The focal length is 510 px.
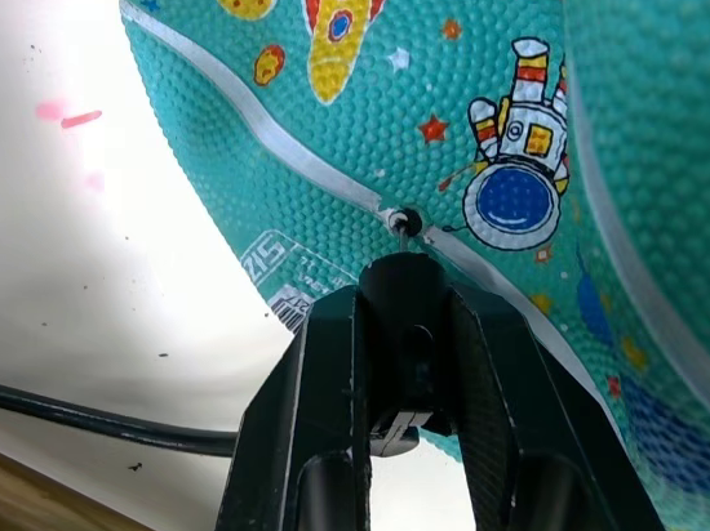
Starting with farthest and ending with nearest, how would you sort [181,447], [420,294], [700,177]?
[181,447] → [420,294] → [700,177]

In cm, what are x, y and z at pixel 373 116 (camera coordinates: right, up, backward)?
(0.4, 3.0, -10.1)

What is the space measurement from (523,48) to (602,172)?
0.034m

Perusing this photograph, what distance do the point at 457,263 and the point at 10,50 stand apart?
0.186m

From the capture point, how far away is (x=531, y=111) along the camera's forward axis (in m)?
0.094

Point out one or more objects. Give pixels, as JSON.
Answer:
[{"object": "needle", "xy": [394, 224]}]

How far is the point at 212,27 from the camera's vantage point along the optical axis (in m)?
0.109

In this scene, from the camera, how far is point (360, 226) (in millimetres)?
109

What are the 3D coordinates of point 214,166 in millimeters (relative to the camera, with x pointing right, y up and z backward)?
(-32, 23, -117)

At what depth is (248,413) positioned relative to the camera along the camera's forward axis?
68mm

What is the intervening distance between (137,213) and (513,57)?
0.475ft

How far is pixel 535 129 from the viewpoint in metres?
0.095

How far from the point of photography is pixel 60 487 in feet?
0.538

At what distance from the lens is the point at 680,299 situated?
0.066 meters

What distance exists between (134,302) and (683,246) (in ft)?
0.569

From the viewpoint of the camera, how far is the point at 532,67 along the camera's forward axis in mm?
92

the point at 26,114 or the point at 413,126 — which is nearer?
the point at 413,126

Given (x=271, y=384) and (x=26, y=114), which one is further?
(x=26, y=114)
